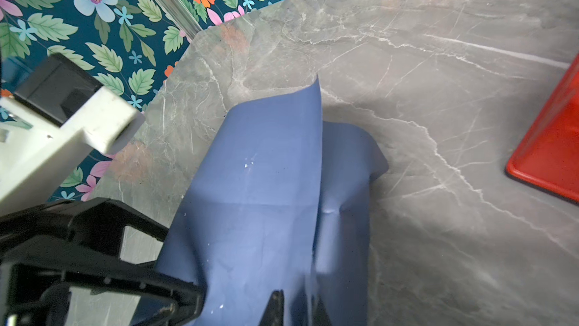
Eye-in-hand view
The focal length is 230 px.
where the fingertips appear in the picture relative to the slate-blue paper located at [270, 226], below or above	below
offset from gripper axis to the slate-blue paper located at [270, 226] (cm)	1 left; 1 up
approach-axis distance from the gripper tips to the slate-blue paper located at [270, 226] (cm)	4
